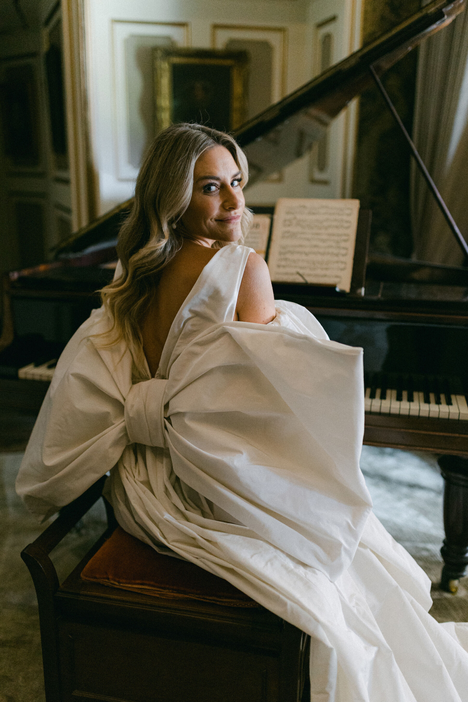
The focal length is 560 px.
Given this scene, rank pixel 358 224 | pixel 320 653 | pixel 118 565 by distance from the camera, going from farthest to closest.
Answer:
pixel 358 224, pixel 118 565, pixel 320 653

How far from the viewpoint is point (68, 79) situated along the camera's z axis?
13.5 feet

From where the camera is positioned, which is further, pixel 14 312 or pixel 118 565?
pixel 14 312

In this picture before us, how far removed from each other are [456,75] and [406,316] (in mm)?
2278

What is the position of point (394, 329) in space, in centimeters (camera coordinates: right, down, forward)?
(53, -7, 185)

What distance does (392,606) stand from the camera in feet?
4.66

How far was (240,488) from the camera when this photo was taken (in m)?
1.20

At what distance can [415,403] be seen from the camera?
5.66ft

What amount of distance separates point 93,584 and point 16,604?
3.02 feet

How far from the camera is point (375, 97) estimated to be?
3928 mm

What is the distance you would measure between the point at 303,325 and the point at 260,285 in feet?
0.72

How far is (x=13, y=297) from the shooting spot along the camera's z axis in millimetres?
2184

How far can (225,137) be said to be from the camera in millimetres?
1516

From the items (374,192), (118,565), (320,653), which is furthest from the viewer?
(374,192)

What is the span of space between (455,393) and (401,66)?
292cm

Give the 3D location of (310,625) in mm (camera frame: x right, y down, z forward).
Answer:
(146, 523, 1070)

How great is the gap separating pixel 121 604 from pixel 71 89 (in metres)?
3.97

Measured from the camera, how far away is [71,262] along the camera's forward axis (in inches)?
100

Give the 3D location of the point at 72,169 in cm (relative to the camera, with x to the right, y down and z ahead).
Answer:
(-125, -140, 434)

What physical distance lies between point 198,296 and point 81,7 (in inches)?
148

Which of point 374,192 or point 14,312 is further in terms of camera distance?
point 374,192

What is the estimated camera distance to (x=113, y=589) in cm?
125

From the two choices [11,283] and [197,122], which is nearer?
[11,283]
